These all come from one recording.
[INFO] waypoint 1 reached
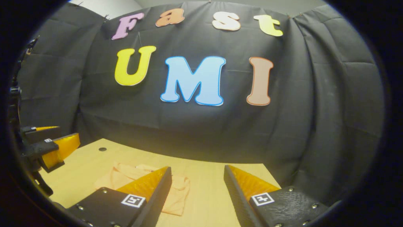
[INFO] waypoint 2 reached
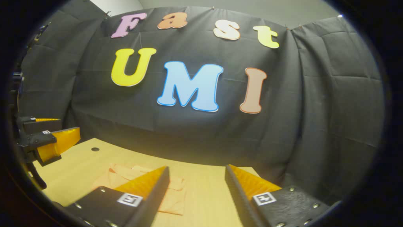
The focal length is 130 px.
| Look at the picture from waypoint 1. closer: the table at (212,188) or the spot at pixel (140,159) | the table at (212,188) |
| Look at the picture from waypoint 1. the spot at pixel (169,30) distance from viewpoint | 63.8 centimetres |
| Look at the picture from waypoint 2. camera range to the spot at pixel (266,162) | 70.6 centimetres |
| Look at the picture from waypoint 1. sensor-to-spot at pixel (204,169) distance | 58.1 centimetres |
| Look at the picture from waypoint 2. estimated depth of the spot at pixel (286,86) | 69.3 centimetres |
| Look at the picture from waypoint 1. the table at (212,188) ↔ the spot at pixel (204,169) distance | 15.7 centimetres |
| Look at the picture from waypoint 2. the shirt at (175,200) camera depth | 33.9 centimetres |
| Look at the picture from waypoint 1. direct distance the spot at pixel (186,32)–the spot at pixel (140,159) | 89.4 centimetres |
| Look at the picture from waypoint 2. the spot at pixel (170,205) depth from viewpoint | 30.0 centimetres |
